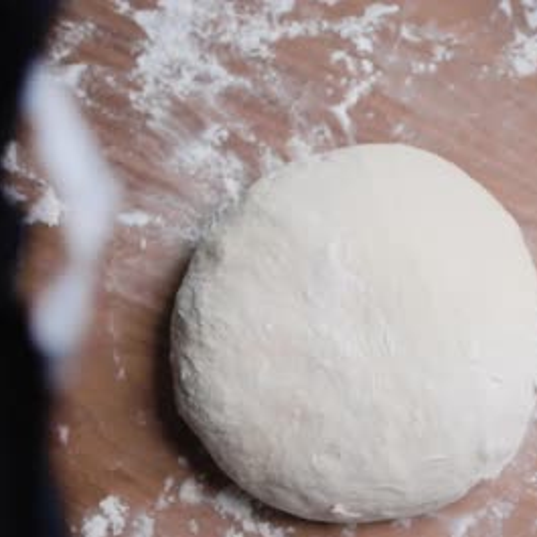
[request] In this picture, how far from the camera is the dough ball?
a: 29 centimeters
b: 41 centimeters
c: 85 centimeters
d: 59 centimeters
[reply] d
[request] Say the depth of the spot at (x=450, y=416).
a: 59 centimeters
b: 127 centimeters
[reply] a
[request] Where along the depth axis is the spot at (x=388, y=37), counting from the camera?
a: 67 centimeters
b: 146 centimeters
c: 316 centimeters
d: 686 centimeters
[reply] a
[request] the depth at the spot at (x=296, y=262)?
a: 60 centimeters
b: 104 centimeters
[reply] a
